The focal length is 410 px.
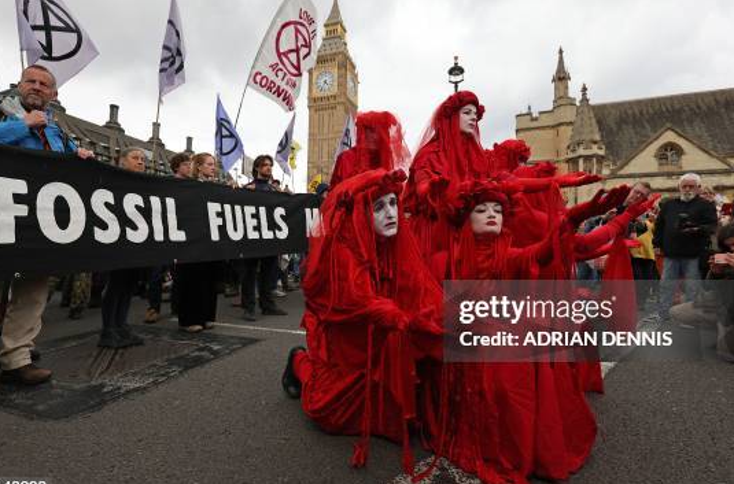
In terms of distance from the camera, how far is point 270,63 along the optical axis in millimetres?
6679

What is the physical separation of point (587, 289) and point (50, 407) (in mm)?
3710

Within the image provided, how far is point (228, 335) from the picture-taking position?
4507mm

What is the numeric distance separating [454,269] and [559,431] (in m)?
0.88

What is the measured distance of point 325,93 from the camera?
209 ft

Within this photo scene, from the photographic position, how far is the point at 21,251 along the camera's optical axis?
285 cm

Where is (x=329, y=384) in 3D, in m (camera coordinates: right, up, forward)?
(-0.21, -0.80, 2.31)

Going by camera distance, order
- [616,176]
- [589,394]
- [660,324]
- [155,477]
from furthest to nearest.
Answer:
1. [616,176]
2. [660,324]
3. [589,394]
4. [155,477]

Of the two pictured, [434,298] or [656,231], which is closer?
[434,298]

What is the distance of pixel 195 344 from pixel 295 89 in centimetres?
466

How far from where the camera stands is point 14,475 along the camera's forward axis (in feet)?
6.20

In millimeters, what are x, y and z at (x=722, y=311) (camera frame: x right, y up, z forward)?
(3341, -654, 3857)

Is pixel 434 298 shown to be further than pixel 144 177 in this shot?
No

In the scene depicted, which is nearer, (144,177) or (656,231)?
(144,177)

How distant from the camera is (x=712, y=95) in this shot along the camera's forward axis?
111 feet

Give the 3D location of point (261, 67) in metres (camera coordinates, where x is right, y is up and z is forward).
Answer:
(-1.72, 2.85, 6.59)

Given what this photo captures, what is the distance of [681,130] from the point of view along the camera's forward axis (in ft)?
102

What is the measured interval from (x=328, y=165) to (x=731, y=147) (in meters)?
45.3

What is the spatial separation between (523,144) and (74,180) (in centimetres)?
376

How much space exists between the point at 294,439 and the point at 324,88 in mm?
66697

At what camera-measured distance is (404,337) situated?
2030 mm

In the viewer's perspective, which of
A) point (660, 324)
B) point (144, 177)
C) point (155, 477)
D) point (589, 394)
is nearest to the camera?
point (155, 477)

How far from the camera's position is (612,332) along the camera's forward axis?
3185mm
